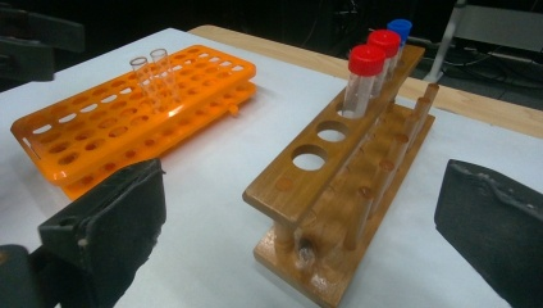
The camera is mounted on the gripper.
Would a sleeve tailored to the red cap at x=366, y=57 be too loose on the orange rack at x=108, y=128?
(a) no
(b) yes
a
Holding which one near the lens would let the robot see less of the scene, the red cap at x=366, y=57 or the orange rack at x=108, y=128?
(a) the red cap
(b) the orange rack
b
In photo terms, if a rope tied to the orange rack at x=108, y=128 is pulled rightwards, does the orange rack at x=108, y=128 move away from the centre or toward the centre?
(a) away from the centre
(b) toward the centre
b
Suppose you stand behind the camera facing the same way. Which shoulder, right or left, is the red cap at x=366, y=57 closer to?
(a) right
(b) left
a
